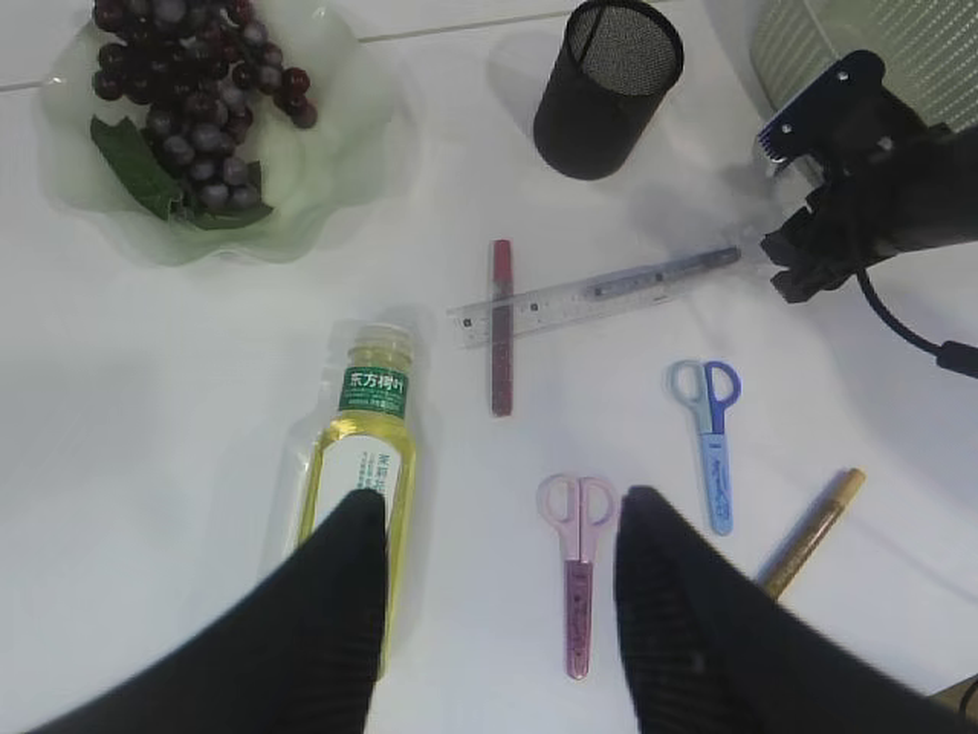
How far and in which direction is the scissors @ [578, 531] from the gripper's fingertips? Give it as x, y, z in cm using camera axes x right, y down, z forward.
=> (5.6, 9.3, 37.6)
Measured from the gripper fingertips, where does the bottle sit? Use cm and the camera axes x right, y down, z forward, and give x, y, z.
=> (-7.4, 3.0, 30.8)
